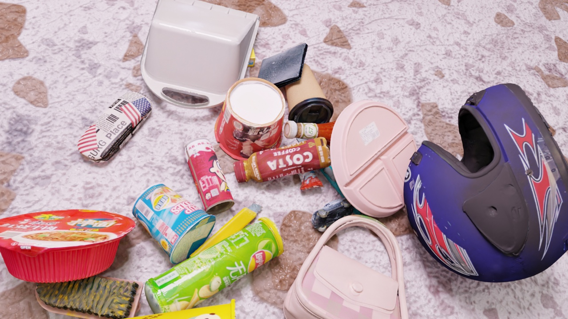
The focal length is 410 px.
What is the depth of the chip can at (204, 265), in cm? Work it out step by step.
Opposite edges: (149, 306), (279, 234)
Actual span across the line of sight ≈ 23.4 cm
Apparent span = √((279 - 149)² + (306 - 234)²) = 149 px
Distance = focal length · actual span / apparent span = 410 · 23.4 / 149 = 64.4 cm
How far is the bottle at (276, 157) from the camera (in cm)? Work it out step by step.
Opposite edges: (234, 173), (329, 151)
Actual span across the line of sight ≈ 18.0 cm
Apparent span = √((329 - 234)² + (173 - 151)²) = 98 px
Distance = focal length · actual span / apparent span = 410 · 18.0 / 98 = 75.3 cm
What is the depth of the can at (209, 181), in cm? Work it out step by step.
Opposite edges: (194, 140), (221, 212)
Actual span across the line of sight ≈ 13.9 cm
Apparent span = √((221 - 194)² + (212 - 140)²) = 77 px
Distance = focal length · actual span / apparent span = 410 · 13.9 / 77 = 74.0 cm
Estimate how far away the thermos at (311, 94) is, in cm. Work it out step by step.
Opposite edges: (305, 63), (305, 122)
Actual span across the line of sight ≈ 12.1 cm
Apparent span = 122 - 63 = 59 px
Distance = focal length · actual span / apparent span = 410 · 12.1 / 59 = 84.1 cm
